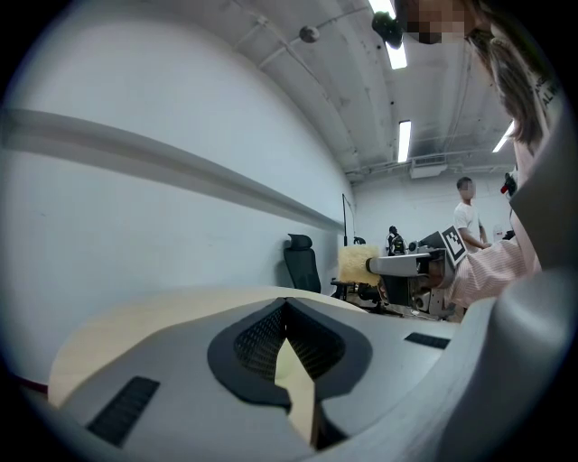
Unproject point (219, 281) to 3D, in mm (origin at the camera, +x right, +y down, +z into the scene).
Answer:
(-433, 337, 801)

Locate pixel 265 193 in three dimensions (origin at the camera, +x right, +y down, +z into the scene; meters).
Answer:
(-0.177, -0.304, 1.127)

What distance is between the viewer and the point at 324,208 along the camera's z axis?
187.9 cm

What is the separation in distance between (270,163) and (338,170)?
2.268m

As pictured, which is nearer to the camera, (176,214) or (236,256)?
(176,214)

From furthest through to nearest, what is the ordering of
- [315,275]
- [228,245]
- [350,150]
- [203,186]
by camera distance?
[350,150] → [315,275] → [228,245] → [203,186]

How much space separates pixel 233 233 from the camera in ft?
3.026

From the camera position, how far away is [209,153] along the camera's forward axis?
64.9cm

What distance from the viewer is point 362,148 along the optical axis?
2.611 m

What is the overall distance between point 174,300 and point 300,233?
133.7 centimetres

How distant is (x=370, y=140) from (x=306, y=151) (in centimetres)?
192.9

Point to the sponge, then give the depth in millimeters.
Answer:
(358, 266), 197 millimeters

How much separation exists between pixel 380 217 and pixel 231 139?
3960 millimetres

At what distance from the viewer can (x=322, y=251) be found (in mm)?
2052

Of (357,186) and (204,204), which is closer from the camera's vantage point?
(204,204)

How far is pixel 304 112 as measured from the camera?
1.756m

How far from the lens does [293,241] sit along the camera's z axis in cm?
125.0

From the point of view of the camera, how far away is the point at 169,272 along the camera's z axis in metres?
0.570
